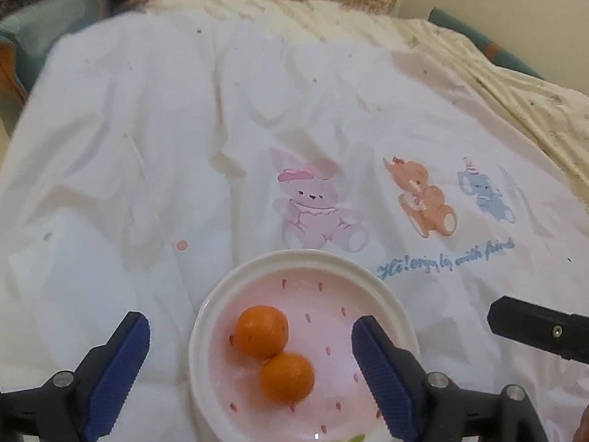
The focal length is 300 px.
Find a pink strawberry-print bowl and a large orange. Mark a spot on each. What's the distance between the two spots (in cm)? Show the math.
Pink strawberry-print bowl: at (320, 437), depth ≈ 20.0 cm
Large orange: at (260, 335), depth ≈ 21.7 cm
Offset across the image ≈ 10.1 cm
Depth offset = 21.7 − 20.0 = 1.7 cm
Total distance = √(offset across the image² + depth offset²) = √(10.1² + 1.7²) = 10.2 cm
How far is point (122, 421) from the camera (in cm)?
17.6
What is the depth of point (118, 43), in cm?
41.2
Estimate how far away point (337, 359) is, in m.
0.25
